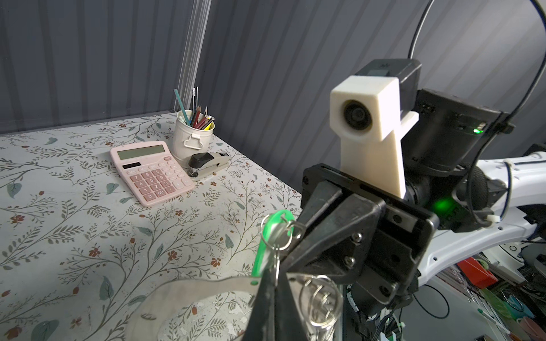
A straight line from the green key near (262, 251) to the spot at (223, 303) would be 26.4 cm long.
The range from the camera to the green key near (262, 251) is 11.4 cm.
The spot at (145, 55) and the spot at (341, 243) are 68.6 cm apart.
